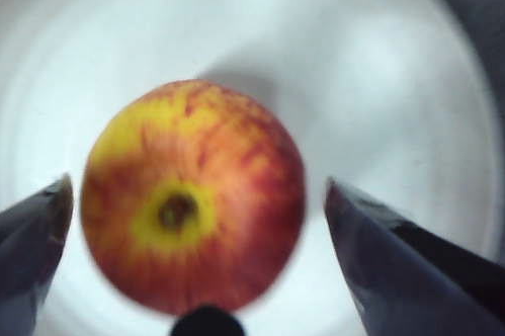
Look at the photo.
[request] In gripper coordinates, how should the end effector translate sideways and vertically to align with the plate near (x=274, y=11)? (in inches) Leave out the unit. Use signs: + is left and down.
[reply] [-1.1, -1.6]
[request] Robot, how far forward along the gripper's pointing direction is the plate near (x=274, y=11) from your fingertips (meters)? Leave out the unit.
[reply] 0.060
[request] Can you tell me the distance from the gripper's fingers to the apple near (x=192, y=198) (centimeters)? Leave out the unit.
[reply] 1.6
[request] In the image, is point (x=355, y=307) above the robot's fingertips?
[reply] no
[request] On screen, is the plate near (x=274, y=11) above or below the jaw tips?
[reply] above
